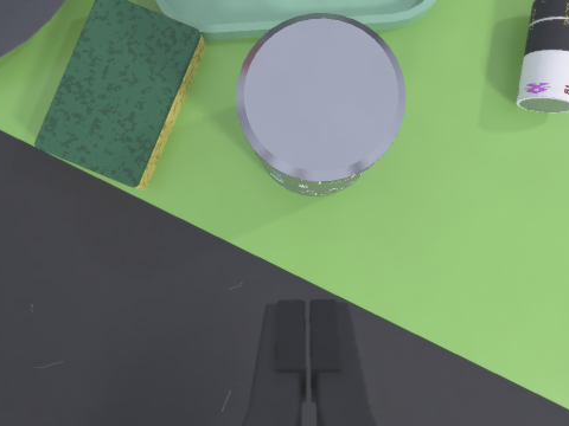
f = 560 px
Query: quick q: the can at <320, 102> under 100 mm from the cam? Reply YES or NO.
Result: NO.
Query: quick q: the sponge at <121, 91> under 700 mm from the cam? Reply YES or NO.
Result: YES.
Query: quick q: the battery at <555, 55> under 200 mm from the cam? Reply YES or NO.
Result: NO.
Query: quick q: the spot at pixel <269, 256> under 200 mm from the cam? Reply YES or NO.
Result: NO.
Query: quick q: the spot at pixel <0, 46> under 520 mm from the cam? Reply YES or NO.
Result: YES.
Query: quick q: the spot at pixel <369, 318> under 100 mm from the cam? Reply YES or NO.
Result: NO.
